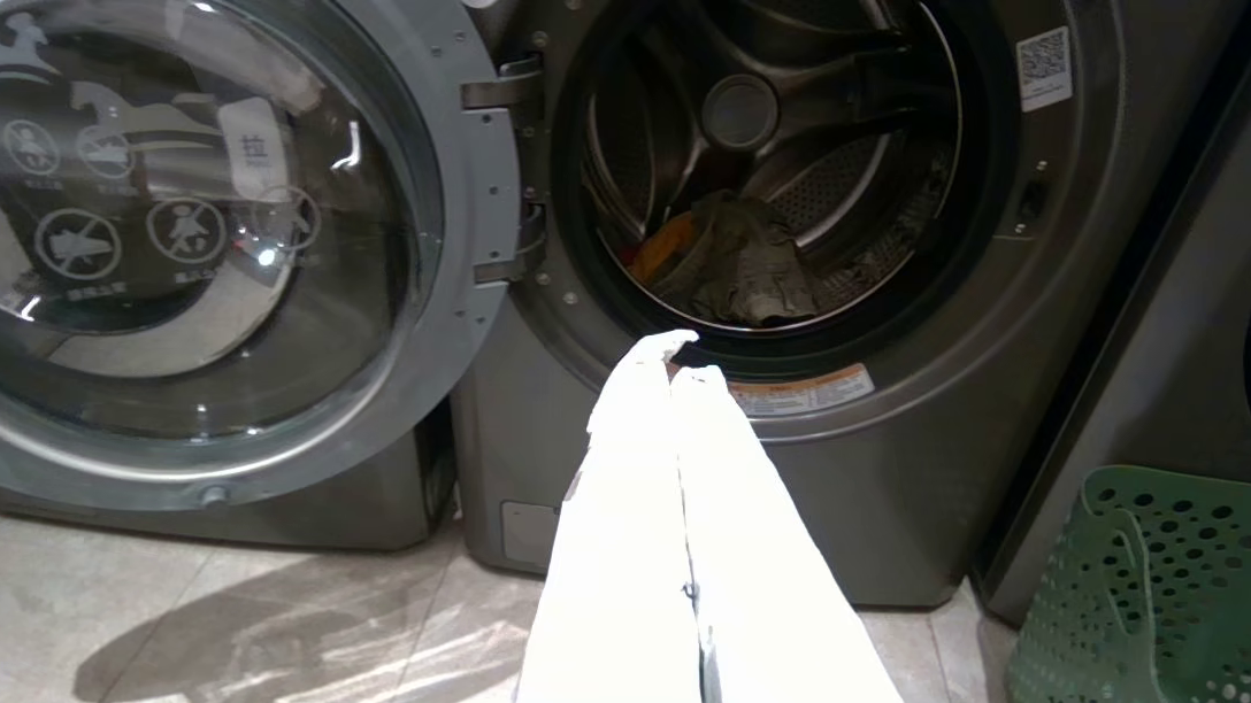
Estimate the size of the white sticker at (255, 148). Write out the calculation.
Real span ≈ 7.1 cm
Edges: (244, 100), (266, 195)
Apparent span = √((266 − 244)² + (195 − 100)²) = 98 px
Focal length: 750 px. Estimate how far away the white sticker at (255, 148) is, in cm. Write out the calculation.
Depth = focal length × real span / apparent span = 750 × 7.1 / 98 = 54.3 cm
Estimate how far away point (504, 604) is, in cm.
100.7
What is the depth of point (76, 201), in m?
0.550
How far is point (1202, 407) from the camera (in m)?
0.749
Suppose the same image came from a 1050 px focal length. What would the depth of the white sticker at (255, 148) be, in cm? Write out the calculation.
Depth = focal length × real span / apparent span = 1050 × 7.1 / 98 = 76.1 cm
